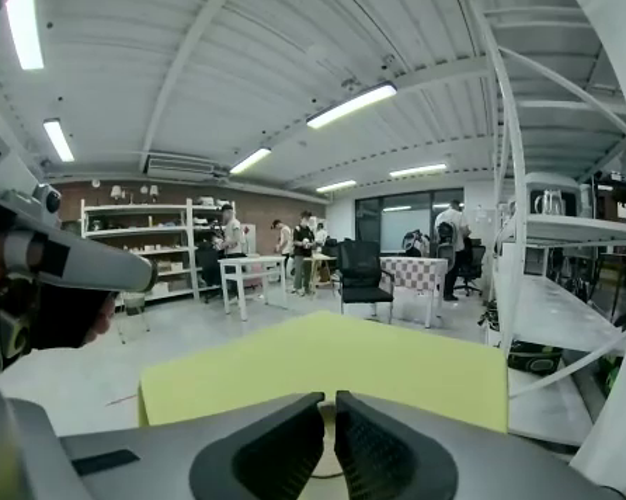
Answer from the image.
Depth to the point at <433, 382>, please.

Around 1 foot.

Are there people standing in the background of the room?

Yes, there are.

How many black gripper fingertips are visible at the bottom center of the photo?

There are two black gripper fingertips.

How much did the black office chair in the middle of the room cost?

Can't tell from the photo.

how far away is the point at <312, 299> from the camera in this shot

I'd say 12 feet.

